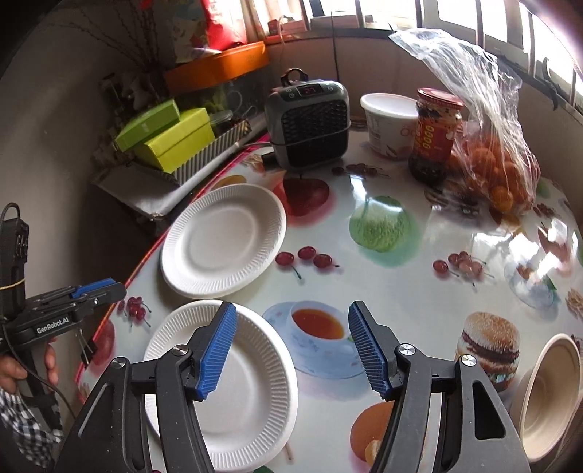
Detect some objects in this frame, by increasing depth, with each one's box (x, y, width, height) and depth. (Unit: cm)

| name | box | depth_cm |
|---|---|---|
| white paper plate | [144, 300, 154, 172] | 15.6 |
| orange plastic lid | [418, 88, 46, 20] | 17.9 |
| glass jar | [409, 88, 55, 98] | 19.5 |
| black portable heater | [265, 68, 85, 103] | 25.9 |
| white plastic tub | [360, 93, 58, 67] | 26.4 |
| white paper plate | [161, 184, 125, 115] | 27.7 |
| green box | [115, 99, 65, 53] | 33.9 |
| green box | [134, 108, 81, 65] | 37.7 |
| orange plastic lid | [164, 42, 105, 54] | 38.0 |

